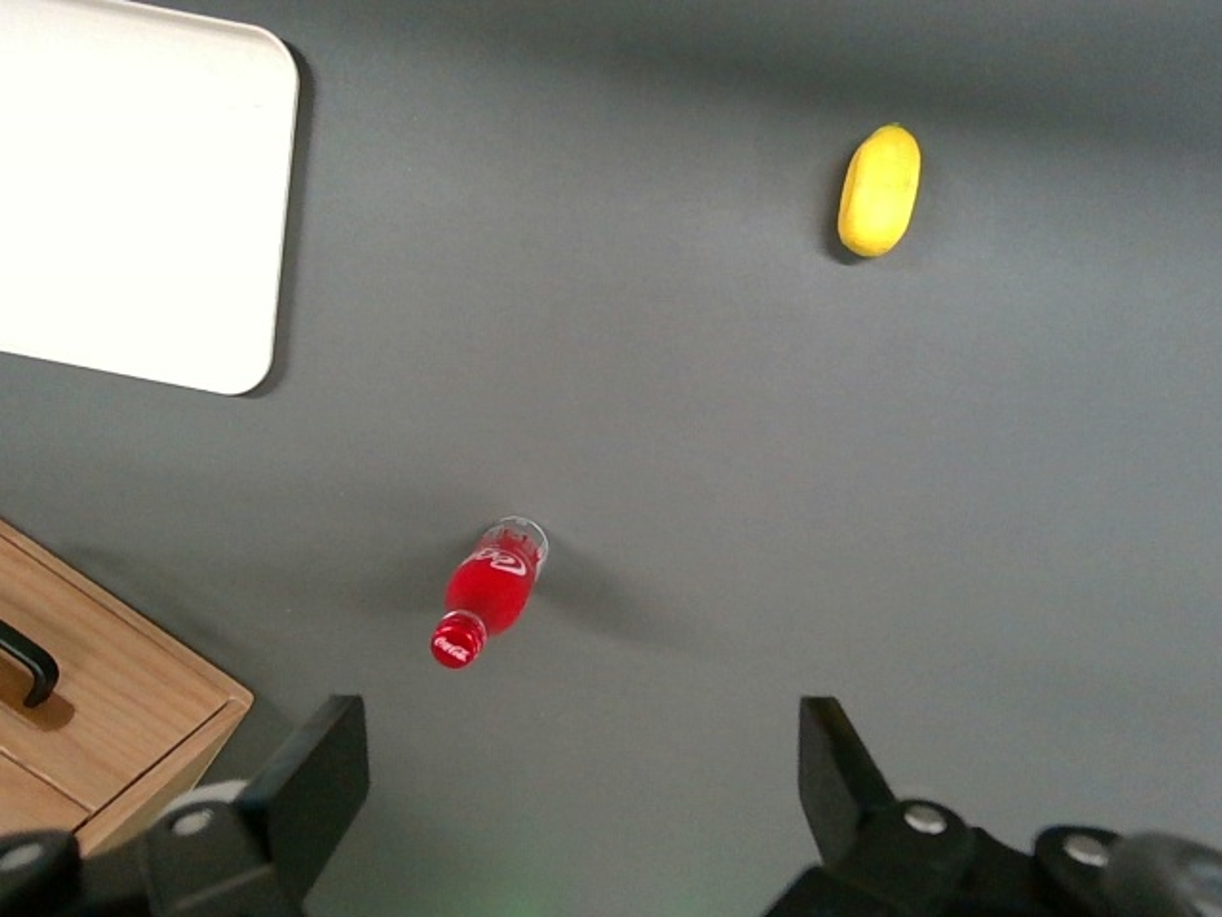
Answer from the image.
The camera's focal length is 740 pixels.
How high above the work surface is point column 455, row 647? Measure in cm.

18.7 cm

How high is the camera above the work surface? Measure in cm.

58.1 cm

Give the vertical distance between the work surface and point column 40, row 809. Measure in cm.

18.6 cm

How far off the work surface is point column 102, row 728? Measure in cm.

11.3 cm

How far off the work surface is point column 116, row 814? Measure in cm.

16.0 cm

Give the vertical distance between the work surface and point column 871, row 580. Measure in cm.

0.0 cm

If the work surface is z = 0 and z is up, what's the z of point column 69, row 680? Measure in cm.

9.5 cm

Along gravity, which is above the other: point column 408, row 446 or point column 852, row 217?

point column 852, row 217

